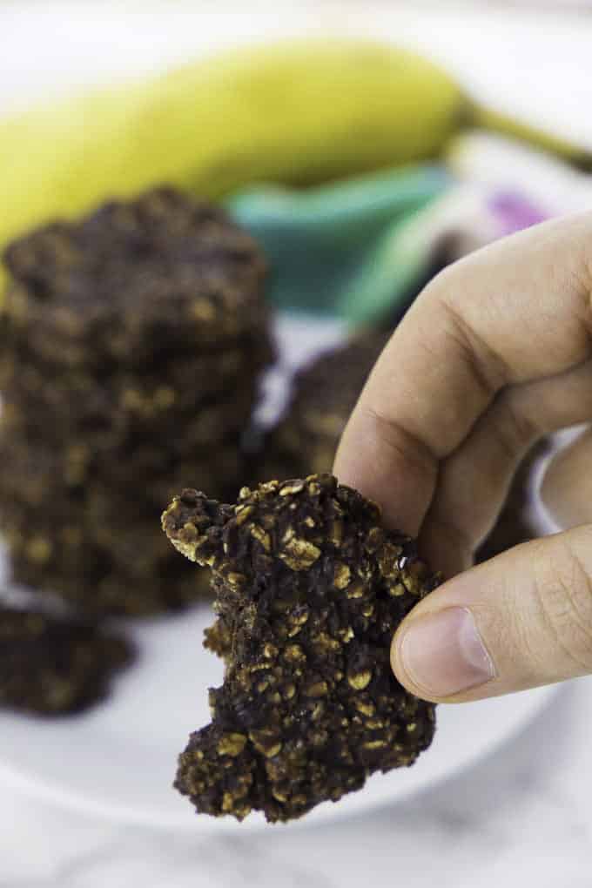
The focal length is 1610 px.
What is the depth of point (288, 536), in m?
0.281
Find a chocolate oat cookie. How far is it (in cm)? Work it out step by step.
Position in the image: (301, 648)
Edge pixels: (299, 815), (301, 480)
Apparent span = sqrt((301 - 299)**2 + (815 - 480)**2) = 335 px
Actual span ~ 6.0 cm
Depth = focal length * actual span / apparent span = 1610 * 6.0 / 335 = 28.8 cm
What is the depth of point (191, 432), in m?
0.423
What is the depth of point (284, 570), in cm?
28.5
